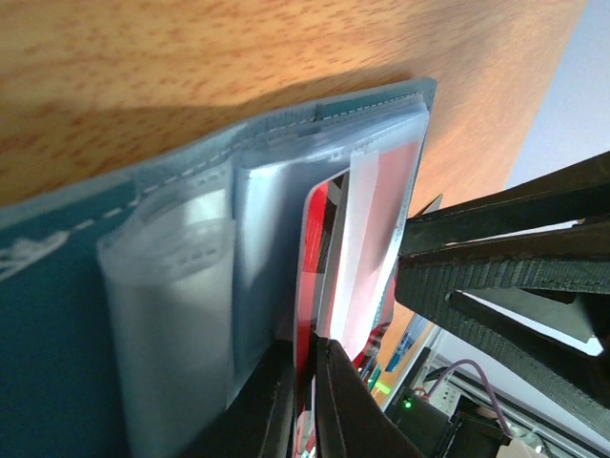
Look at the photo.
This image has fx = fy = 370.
Checking: how far is the surface at 517,240 from my camera right now? (Unit: m) Reply in plain English.

The camera is 0.093 m from the surface at 517,240.

Would you say the surface at 427,403 is behind the surface at 378,263, depth-wise, from the camera's view? Return a boolean.

true

Depth order question: does the surface at 284,423 come after the surface at 384,110 going away from the camera? Return a boolean.

false

Work out how far the surface at 529,49 is from the camera's viewpoint. (Unit: m) Reply in plain English.

Its depth is about 0.244 m.

How far away does the surface at 247,298 sit from the point where this was shot? (Unit: m) Reply in plain English.

About 0.068 m from the camera.

If I drew a straight line from the surface at 517,240 to the surface at 378,263, how long would it be? (Unit: m) Reply in plain English.

About 0.039 m apart.

What's the straight distance from the surface at 384,110 over to the surface at 247,298? (Unit: m) Reply in plain English.

approx 0.057 m

